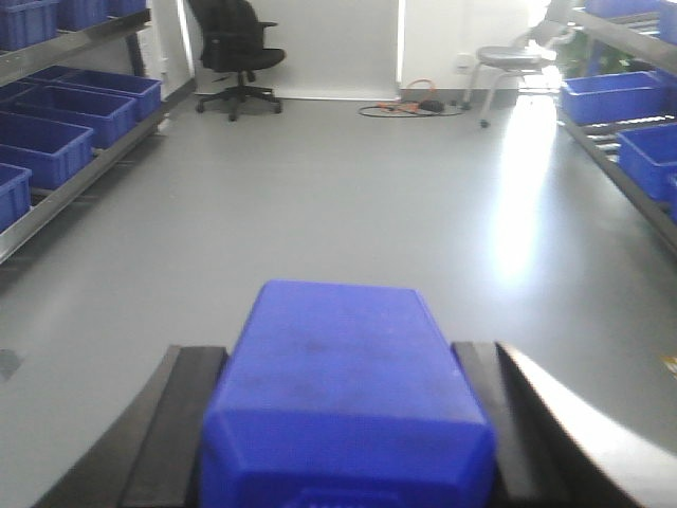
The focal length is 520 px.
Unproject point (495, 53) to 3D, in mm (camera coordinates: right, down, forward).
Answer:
(1054, -1225, 3545)

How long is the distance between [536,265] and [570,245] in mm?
235

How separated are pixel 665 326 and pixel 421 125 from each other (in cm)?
219.4

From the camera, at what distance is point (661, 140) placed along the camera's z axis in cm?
222.2

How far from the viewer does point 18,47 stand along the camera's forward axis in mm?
1928

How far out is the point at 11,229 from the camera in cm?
184.2

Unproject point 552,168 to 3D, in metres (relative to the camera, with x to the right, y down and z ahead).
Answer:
(1.154, -0.359, 2.842)

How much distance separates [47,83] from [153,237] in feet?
4.039

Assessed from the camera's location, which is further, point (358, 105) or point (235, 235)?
point (358, 105)

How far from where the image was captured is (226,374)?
8.7 centimetres

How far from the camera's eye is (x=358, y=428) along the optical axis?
76 millimetres

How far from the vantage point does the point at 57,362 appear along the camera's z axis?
1577mm

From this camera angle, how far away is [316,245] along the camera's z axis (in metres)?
2.170

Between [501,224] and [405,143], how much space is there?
44.14 inches

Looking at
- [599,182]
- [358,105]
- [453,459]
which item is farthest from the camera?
[358,105]

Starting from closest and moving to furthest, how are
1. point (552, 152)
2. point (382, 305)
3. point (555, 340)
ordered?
point (382, 305) < point (555, 340) < point (552, 152)

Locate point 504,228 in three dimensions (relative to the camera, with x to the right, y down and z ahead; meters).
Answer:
(0.713, -0.030, 2.266)

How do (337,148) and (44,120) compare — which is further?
(337,148)

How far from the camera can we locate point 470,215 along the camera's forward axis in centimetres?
238.1

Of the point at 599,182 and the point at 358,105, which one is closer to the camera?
the point at 599,182

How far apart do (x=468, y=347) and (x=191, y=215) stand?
2428 mm

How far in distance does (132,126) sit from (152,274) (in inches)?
45.29

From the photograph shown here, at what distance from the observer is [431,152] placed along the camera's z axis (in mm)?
3086
